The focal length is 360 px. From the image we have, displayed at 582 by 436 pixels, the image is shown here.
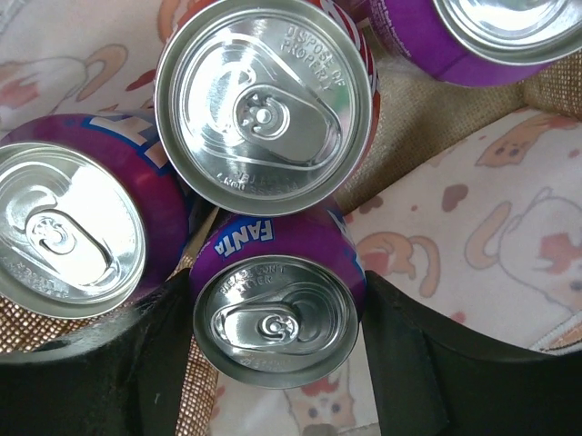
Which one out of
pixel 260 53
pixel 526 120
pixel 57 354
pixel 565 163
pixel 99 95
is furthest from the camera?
pixel 99 95

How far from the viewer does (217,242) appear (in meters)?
0.115

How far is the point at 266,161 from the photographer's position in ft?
0.303

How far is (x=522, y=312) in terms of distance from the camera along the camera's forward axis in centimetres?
11.6

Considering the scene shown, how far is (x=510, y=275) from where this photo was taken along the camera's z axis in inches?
4.89

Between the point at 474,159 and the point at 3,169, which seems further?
the point at 474,159

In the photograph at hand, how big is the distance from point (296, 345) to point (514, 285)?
78 mm

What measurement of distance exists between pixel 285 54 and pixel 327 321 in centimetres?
7.7

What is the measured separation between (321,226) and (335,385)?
69 millimetres

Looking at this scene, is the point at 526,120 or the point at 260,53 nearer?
the point at 260,53

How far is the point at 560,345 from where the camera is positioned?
0.335ft

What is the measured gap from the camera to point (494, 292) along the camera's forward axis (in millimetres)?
127

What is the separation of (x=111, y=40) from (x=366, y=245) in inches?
6.67

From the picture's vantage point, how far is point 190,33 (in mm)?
79

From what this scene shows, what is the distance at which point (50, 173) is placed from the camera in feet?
0.310

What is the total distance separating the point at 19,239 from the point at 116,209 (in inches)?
1.24

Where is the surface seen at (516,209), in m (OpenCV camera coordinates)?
(0.087, -0.005, 0.136)

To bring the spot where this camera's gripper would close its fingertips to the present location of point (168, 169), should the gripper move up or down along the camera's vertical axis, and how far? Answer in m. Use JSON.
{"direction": "up", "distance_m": 0.036}

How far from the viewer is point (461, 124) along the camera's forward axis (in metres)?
0.197

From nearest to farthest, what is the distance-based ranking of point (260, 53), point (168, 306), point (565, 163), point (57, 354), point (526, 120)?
point (57, 354) → point (260, 53) → point (168, 306) → point (565, 163) → point (526, 120)

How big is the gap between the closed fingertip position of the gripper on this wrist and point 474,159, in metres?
0.108

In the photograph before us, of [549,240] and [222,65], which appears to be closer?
[222,65]

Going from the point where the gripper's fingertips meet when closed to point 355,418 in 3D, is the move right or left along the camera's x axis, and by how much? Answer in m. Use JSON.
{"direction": "right", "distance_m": 0.027}

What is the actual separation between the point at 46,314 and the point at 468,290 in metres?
0.146

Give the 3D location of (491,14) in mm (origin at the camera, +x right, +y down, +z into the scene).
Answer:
(46, -48, 82)

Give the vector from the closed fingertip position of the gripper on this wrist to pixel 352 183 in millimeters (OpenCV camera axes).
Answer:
(40, -43, 63)

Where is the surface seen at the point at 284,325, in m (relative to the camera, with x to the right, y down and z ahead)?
(-0.002, 0.032, 0.110)
